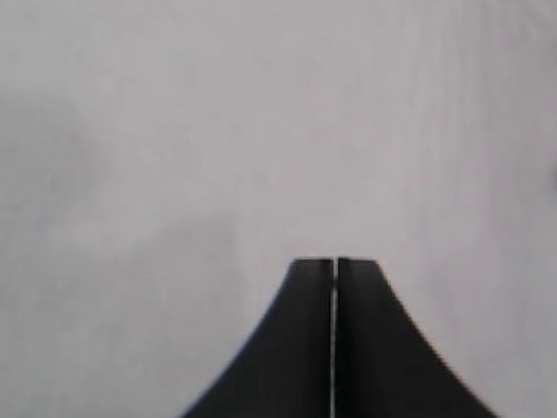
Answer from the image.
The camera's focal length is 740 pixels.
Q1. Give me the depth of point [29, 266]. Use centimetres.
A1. Maybe 17.0 cm.

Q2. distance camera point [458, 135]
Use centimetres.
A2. Around 26.0 cm.

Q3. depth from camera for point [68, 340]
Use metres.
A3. Roughly 0.171 m.

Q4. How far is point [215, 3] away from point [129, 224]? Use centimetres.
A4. About 7.3 cm, straight-line.

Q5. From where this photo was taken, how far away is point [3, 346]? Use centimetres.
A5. About 16.4 cm.

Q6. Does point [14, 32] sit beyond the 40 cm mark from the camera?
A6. no

